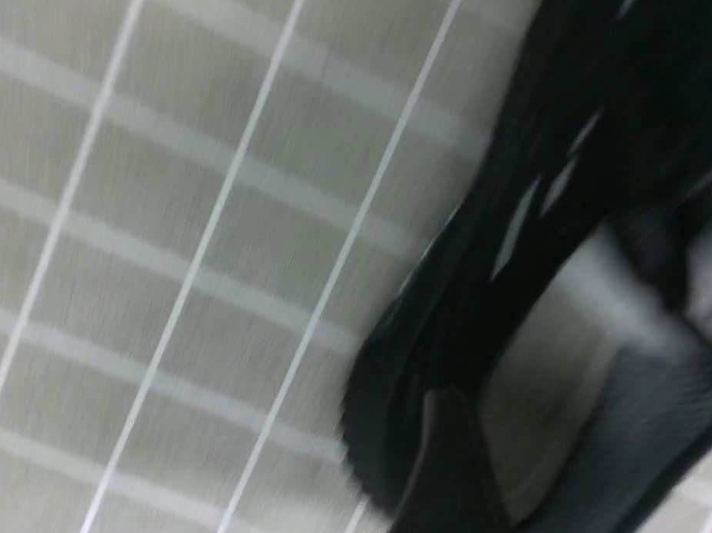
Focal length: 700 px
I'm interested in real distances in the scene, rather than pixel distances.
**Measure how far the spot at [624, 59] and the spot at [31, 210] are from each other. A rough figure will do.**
Taking depth into account, the spot at [624, 59] and the spot at [31, 210] are 21cm apart.

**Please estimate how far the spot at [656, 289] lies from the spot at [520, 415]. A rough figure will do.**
The spot at [520, 415] lies at a distance from the spot at [656, 289] of about 7cm.

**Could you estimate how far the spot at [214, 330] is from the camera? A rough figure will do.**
The distance from the camera to the spot at [214, 330] is 25cm.

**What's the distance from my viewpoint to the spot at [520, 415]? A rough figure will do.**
The distance between the lens and the spot at [520, 415] is 26cm.

